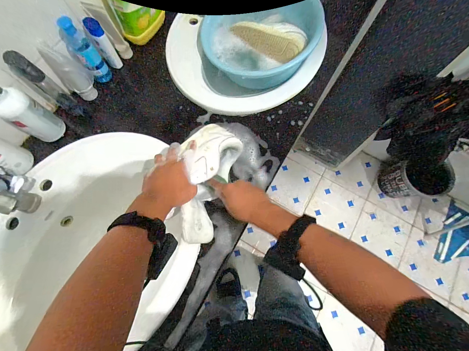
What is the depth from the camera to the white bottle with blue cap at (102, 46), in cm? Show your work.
Opposite edges: (85, 17), (121, 68)
Real span across the line of sight ≈ 16.2 cm
Span in pixels = √((121 - 85)² + (68 - 17)²) = 62 px
Focal length ≈ 220 px
Distance from the camera = focal length × real span / span in pixels = 220 × 16.2 / 62 = 57.5 cm
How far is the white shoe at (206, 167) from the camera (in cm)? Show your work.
Opposite edges: (221, 126), (184, 240)
Real span across the line of sight ≈ 25.7 cm
Span in pixels = √((221 - 184)² + (240 - 126)²) = 120 px
Distance from the camera = focal length × real span / span in pixels = 220 × 25.7 / 120 = 47.1 cm
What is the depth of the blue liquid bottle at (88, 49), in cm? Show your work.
Opposite edges: (56, 20), (110, 80)
Real span across the line of sight ≈ 19.8 cm
Span in pixels = √((110 - 56)² + (80 - 20)²) = 81 px
Distance from the camera = focal length × real span / span in pixels = 220 × 19.8 / 81 = 53.8 cm
